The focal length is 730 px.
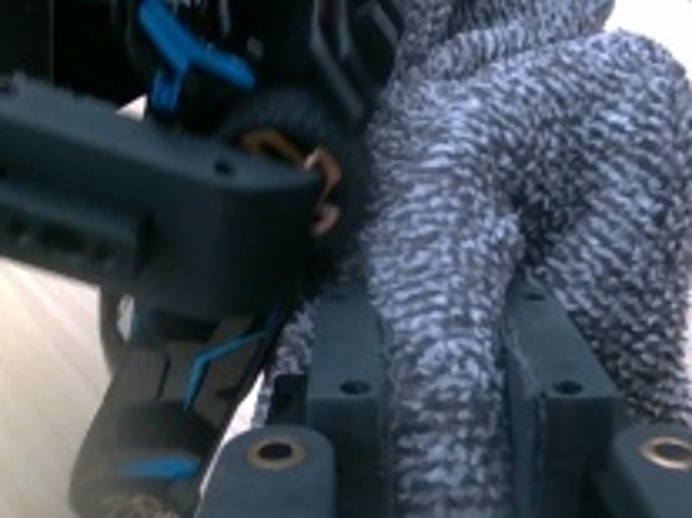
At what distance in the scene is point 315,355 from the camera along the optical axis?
8.2 cm

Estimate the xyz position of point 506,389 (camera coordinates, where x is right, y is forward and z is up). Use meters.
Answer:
(0.019, 0.086, -0.016)

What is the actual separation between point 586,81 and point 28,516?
0.879 ft

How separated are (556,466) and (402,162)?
0.046 m

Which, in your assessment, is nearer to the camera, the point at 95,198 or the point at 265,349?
the point at 95,198

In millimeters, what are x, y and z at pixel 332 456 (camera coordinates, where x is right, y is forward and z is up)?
(-1, 69, -19)

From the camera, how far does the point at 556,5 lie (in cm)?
12.4

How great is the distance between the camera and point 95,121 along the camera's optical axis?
0.086 meters

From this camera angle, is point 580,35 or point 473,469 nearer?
point 473,469

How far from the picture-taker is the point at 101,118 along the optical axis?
87 millimetres

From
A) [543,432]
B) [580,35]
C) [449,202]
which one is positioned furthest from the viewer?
[580,35]

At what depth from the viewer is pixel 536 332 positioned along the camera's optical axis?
0.284 feet

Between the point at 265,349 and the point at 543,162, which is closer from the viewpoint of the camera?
the point at 543,162

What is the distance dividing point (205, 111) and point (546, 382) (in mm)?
50

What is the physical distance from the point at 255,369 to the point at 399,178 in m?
0.046

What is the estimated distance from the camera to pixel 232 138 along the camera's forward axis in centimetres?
8.9

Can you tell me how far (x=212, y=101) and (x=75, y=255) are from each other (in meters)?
0.025

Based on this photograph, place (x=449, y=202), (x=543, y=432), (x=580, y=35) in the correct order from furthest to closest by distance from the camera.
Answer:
(x=580, y=35) > (x=449, y=202) > (x=543, y=432)

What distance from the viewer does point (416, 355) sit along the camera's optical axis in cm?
8.7

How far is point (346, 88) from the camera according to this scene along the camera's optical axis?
0.302 ft

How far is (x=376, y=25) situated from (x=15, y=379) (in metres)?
0.306

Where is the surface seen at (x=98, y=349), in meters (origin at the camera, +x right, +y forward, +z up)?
(-0.115, 0.342, -0.043)

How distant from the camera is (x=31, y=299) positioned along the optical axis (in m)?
0.387
